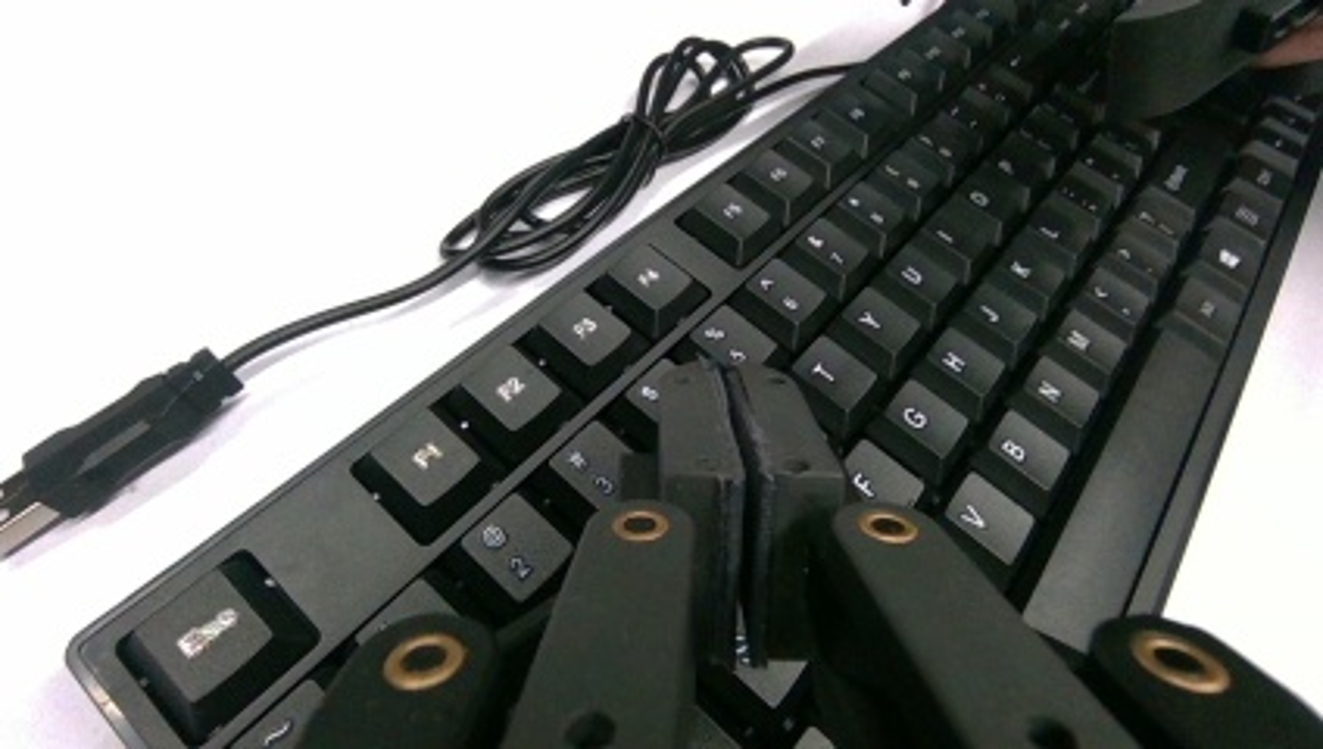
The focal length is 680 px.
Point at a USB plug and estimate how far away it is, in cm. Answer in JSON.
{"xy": [88, 460], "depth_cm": 11.6}
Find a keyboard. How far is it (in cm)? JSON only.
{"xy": [993, 260], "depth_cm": 16.7}
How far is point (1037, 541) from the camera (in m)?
0.128
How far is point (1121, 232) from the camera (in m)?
0.175
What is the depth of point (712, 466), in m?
0.078
